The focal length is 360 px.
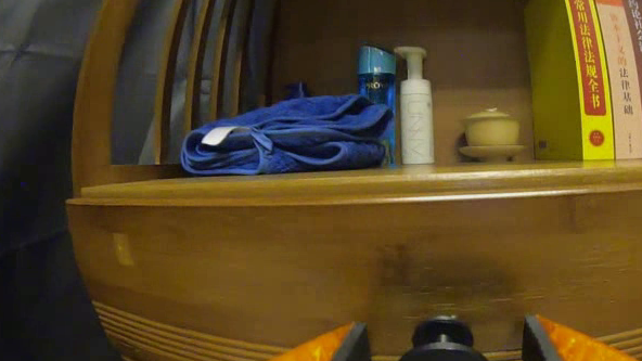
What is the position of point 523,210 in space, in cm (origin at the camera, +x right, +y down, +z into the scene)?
(8.6, 1.5, 13.5)

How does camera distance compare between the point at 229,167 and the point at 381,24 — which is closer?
the point at 229,167

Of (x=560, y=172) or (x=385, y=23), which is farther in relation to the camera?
(x=385, y=23)

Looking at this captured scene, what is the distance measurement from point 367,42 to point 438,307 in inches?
19.47

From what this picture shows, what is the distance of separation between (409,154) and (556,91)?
0.216 meters

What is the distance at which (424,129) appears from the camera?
459mm

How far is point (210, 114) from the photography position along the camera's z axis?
0.418 metres

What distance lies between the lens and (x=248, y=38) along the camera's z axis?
49.1 centimetres

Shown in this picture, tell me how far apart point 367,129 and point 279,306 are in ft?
0.694

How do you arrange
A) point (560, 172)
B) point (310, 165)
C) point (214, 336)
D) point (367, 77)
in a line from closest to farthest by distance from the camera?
point (560, 172), point (214, 336), point (310, 165), point (367, 77)

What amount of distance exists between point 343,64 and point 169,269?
450 millimetres

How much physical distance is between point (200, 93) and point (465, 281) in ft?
1.218

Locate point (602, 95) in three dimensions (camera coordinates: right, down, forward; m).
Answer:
(0.278, -0.106, 0.269)

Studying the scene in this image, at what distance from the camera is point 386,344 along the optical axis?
0.158 meters

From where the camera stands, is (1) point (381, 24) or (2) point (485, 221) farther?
(1) point (381, 24)

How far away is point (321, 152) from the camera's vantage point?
11.62 inches

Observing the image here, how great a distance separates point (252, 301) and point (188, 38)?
0.343 metres

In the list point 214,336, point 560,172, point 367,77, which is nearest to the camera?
point 560,172

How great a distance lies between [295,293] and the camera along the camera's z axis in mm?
172

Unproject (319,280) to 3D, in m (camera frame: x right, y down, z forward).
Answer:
(-0.003, 0.055, 0.167)

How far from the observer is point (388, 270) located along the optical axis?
0.156 meters

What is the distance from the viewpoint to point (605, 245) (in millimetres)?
122

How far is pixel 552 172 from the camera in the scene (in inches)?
5.20
